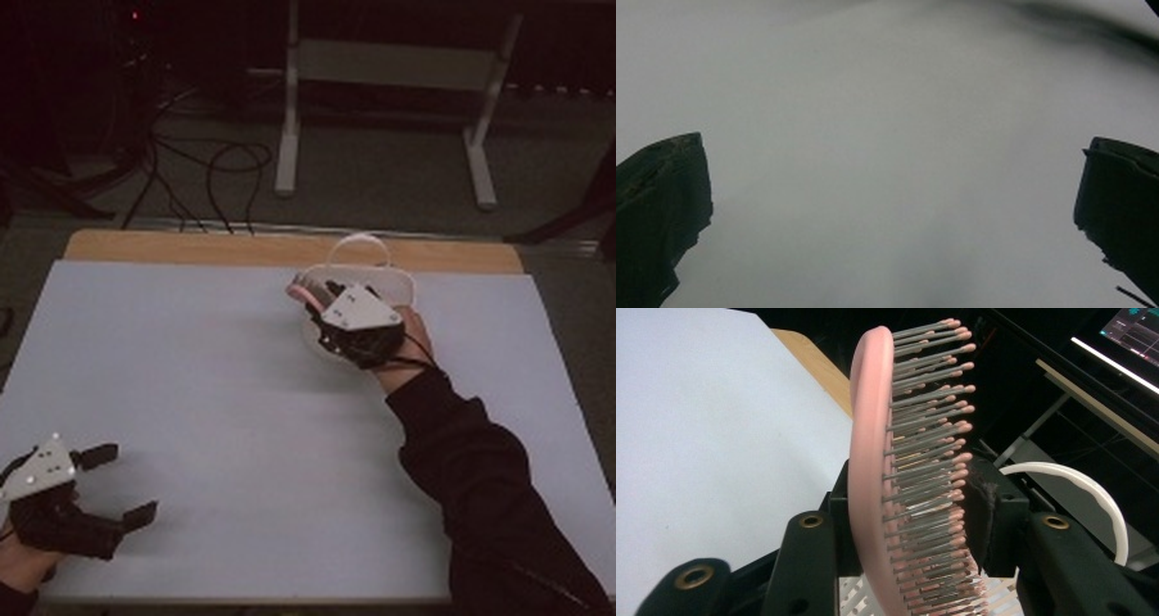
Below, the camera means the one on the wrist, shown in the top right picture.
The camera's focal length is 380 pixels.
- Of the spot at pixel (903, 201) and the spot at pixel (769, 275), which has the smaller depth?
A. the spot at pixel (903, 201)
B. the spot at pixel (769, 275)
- B. the spot at pixel (769, 275)
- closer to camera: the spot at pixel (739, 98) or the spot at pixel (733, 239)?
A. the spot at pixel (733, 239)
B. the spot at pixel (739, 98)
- A. the spot at pixel (733, 239)
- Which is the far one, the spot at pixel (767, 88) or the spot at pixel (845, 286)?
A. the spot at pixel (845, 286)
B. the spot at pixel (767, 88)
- B. the spot at pixel (767, 88)
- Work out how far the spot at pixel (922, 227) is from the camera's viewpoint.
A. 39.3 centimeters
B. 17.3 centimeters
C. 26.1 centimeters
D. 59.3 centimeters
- B. 17.3 centimeters
